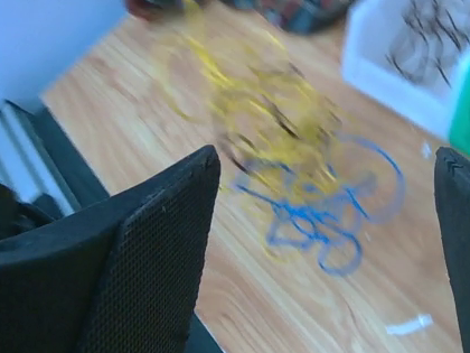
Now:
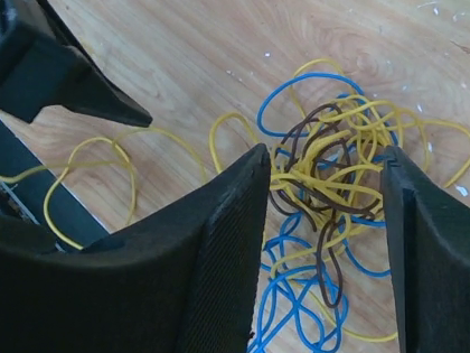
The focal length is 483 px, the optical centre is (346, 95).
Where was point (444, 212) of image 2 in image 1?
on the gripper
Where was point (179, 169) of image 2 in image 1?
[293, 320]
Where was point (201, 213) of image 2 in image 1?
on the gripper
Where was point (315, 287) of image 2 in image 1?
out of view
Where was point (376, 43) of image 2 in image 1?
hidden
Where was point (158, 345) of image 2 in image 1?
on the gripper
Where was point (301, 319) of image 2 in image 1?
out of view
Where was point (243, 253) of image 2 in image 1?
on the gripper
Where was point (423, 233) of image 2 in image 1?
on the gripper
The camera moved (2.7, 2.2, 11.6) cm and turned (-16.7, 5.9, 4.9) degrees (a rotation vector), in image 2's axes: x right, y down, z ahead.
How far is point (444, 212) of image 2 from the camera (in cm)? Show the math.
Match in image 1: it moves with the camera, so can't triangulate
Depth ≈ 9.3 cm
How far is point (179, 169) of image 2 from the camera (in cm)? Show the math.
Match in image 1: (293, 320)
Lens distortion: small
Without the rotation = (293, 320) rotated by (16.7, -5.9, -4.9) degrees = (261, 173)
Shift in x = 261 - 179 = 82 px
Pixels from centre = 261 - 346 = -85 px
Depth = (focal length * move right - pixels from centre * move ahead) / shift = (483 * 2.7 - (-85) * 11.6) / 82 = (1304.1 - (-986)) / 82 = 2290.1 / 82 = 27.9 cm
